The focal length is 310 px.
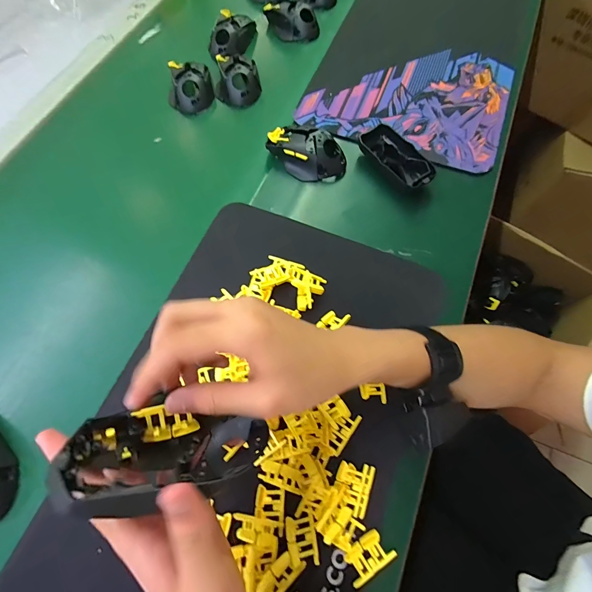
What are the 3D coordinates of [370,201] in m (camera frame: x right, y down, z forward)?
(0.103, -0.130, 0.432)

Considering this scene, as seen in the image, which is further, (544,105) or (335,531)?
(544,105)

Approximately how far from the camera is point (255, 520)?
28.2cm

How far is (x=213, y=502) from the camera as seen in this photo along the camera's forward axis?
0.967ft

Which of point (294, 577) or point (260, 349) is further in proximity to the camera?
point (294, 577)

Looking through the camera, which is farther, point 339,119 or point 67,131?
point 67,131

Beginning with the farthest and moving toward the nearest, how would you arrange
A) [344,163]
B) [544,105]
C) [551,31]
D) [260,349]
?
1. [544,105]
2. [551,31]
3. [344,163]
4. [260,349]

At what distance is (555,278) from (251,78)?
2.772ft

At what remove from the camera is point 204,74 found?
515 mm

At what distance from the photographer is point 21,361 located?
0.573 m

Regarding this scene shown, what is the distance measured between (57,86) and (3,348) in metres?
0.485

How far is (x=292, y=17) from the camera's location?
1.804 feet

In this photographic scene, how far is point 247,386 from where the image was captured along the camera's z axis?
0.643 feet

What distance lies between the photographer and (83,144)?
0.618 metres

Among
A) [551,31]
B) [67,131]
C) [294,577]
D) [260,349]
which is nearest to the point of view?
[260,349]

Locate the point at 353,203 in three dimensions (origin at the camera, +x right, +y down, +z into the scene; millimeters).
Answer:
(80, -127, 435)

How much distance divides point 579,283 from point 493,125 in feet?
1.821

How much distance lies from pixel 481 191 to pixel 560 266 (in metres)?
0.532

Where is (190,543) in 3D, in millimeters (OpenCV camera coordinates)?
(-53, 124, 158)

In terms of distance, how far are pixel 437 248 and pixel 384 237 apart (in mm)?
67

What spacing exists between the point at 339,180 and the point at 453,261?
0.617 ft

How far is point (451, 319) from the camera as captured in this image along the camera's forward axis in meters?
0.361

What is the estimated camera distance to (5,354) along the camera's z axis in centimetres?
55.2
